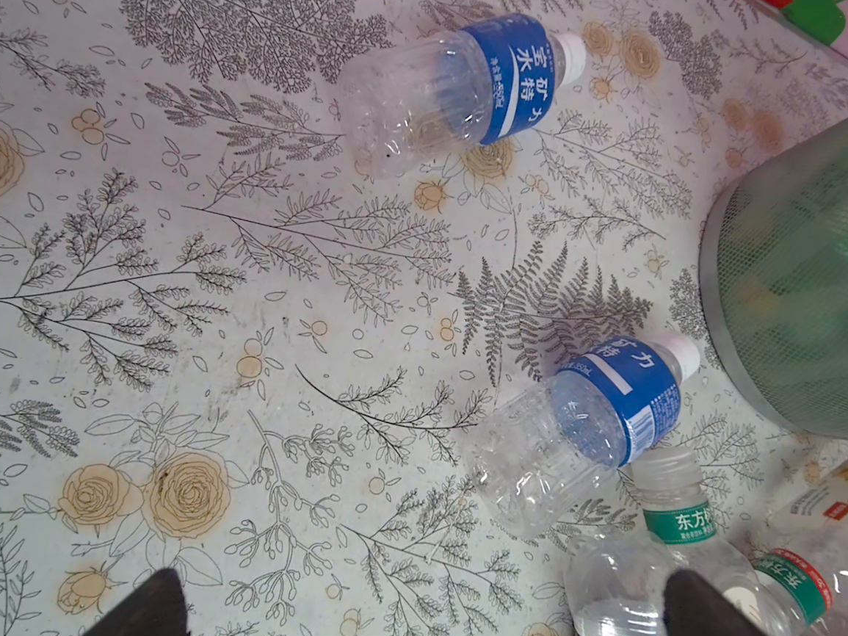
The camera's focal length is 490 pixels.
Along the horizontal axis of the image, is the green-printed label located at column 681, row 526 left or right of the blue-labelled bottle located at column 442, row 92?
Right.

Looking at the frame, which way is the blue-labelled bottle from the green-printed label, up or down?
Up.

